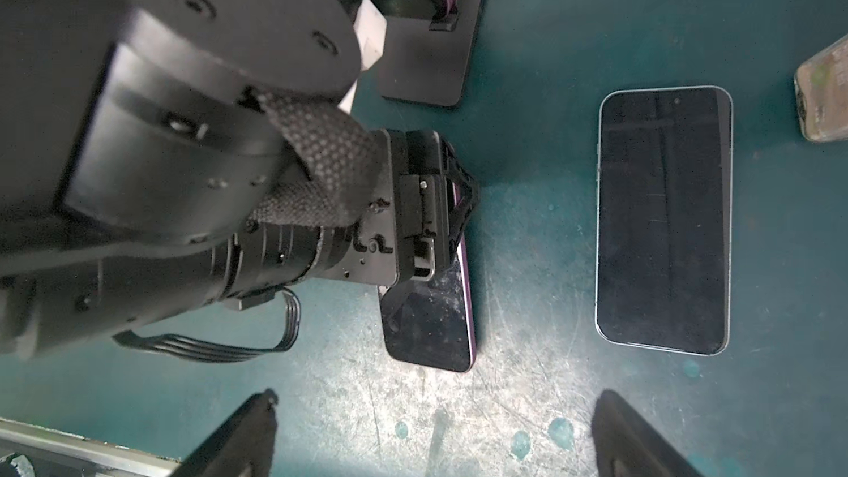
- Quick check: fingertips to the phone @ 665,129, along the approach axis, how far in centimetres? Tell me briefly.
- Looks like 16.0 centimetres.
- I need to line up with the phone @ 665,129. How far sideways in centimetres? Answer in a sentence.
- It's 14.2 centimetres right.
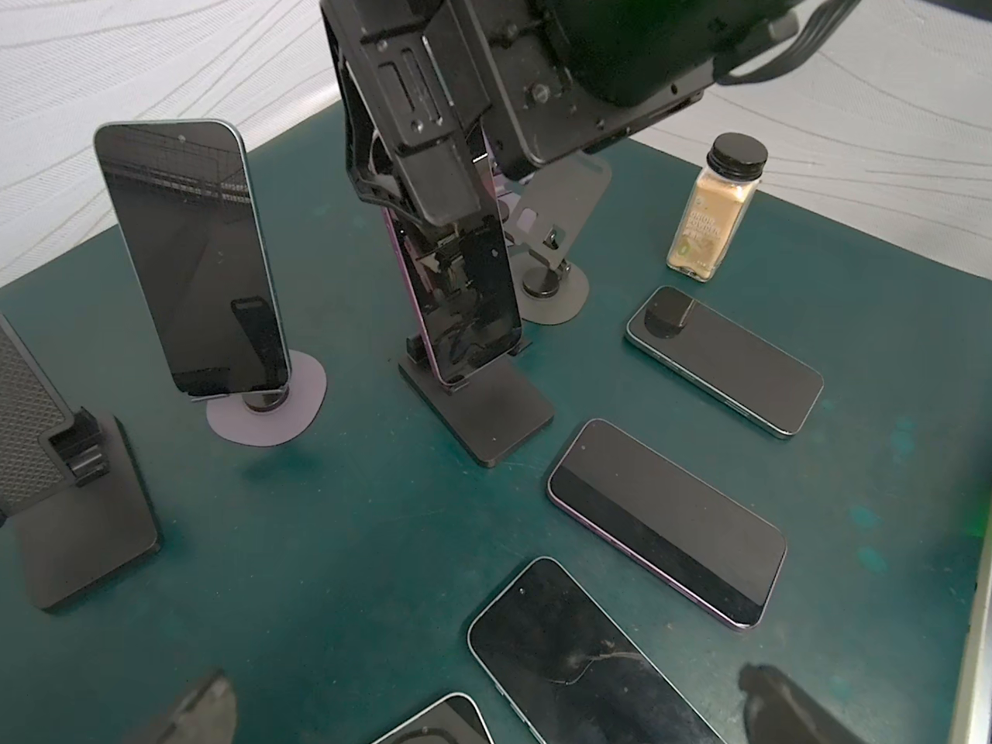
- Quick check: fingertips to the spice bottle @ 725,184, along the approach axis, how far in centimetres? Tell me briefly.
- Looks like 36.8 centimetres.
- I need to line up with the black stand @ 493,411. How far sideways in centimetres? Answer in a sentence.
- It's 1.0 centimetres right.
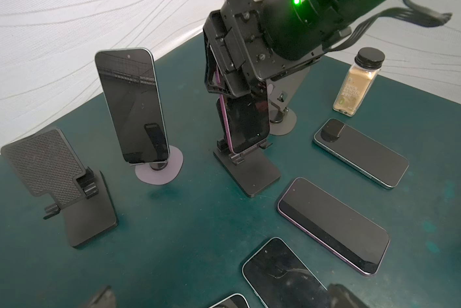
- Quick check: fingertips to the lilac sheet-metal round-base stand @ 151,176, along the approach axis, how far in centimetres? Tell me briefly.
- Looks like 28.0 centimetres.
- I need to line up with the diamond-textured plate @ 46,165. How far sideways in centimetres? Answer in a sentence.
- It's 22.0 centimetres left.
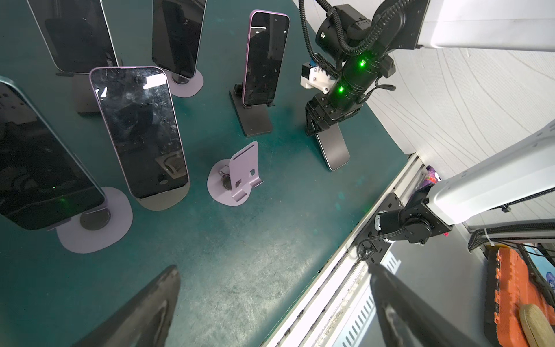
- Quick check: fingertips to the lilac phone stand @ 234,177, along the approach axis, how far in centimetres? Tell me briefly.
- Looks like 19.3 centimetres.
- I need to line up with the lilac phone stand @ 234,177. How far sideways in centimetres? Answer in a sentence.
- It's 5.6 centimetres left.
